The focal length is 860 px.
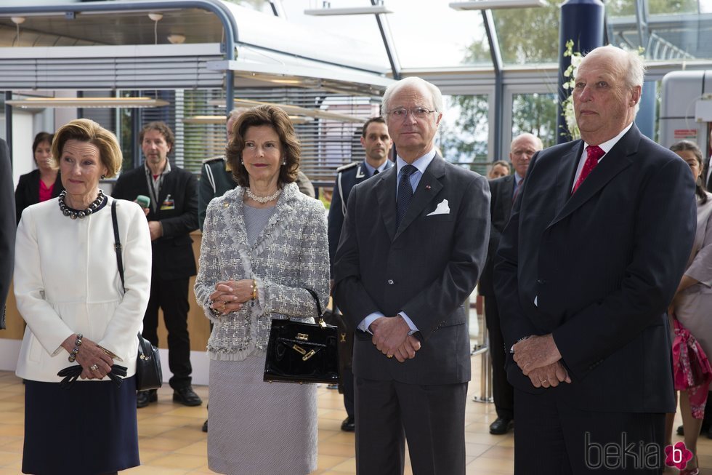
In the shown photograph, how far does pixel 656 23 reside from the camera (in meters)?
10.8

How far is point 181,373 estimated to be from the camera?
589 centimetres

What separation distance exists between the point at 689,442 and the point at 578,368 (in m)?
2.33

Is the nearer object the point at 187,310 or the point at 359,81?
the point at 187,310

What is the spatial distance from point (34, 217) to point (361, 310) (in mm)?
1277

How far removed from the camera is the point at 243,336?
3152mm

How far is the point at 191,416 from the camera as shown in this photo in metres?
5.56

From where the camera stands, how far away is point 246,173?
3.37 metres

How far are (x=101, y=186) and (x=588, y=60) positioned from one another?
25.7 ft

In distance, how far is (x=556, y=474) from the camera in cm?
257

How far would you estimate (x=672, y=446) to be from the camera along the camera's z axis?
165 inches

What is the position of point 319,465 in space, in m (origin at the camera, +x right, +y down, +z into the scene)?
(-0.19, 1.20, 4.53)

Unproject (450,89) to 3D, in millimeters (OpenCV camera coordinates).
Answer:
(1316, -2062, 12047)

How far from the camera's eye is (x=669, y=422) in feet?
14.5

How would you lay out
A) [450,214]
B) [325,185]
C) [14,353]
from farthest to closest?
[325,185] > [14,353] > [450,214]

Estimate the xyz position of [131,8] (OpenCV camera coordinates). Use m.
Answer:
(-1.78, -1.81, 6.83)

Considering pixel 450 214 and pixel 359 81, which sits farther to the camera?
pixel 359 81

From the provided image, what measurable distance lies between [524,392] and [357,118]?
20.9ft

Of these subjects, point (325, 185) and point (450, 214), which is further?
point (325, 185)

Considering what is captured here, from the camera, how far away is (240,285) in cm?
305

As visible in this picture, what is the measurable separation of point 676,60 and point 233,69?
689cm

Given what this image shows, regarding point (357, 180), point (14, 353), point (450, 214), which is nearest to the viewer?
point (450, 214)

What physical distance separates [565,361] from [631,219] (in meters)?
0.45
